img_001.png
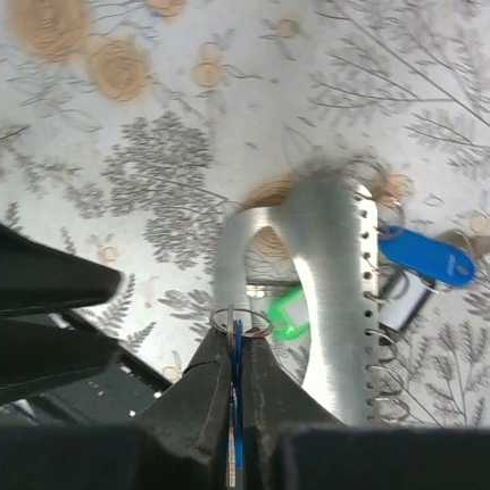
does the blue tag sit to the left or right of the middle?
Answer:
right
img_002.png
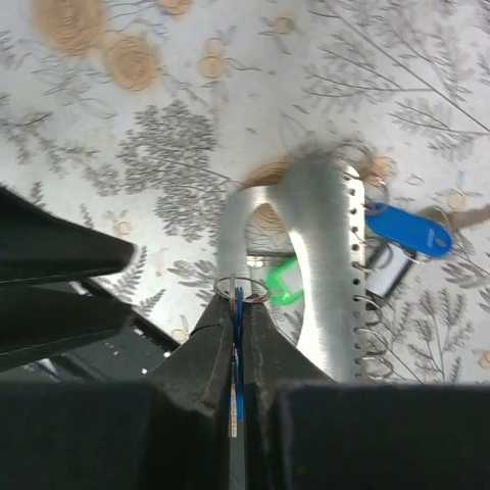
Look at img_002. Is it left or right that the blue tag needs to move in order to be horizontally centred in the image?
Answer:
left
